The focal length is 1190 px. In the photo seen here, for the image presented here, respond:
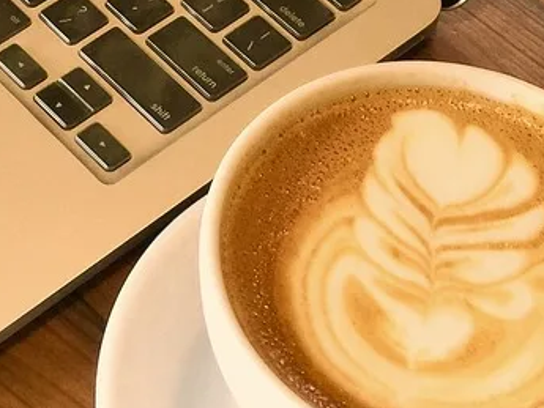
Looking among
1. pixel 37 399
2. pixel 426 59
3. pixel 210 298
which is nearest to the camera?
pixel 210 298

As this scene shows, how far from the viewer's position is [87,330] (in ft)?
1.34

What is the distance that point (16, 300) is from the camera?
0.39 meters

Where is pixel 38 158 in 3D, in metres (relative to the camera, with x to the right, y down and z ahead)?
(-0.08, -0.02, 0.42)

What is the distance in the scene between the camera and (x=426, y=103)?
1.29 feet

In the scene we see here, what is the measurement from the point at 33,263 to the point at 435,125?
0.14 metres

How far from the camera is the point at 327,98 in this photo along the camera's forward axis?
38 cm

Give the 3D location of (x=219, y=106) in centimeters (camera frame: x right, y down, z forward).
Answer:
(-2, -4, 45)

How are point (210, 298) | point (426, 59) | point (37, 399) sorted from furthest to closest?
1. point (426, 59)
2. point (37, 399)
3. point (210, 298)

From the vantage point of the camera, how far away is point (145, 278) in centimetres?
39

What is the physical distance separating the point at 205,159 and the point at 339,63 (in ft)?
0.25

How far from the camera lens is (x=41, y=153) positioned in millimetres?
425

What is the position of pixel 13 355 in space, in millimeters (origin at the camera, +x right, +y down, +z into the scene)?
(-87, 51, 398)

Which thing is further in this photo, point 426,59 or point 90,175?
point 426,59

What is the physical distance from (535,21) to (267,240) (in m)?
0.23

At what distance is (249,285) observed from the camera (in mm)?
345

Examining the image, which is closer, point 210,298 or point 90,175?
point 210,298

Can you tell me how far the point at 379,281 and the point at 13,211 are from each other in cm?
13

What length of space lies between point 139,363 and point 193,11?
0.52 feet

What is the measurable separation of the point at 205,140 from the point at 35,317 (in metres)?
0.09

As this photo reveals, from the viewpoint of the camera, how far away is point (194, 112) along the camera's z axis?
0.44m

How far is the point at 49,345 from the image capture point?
1.32 feet
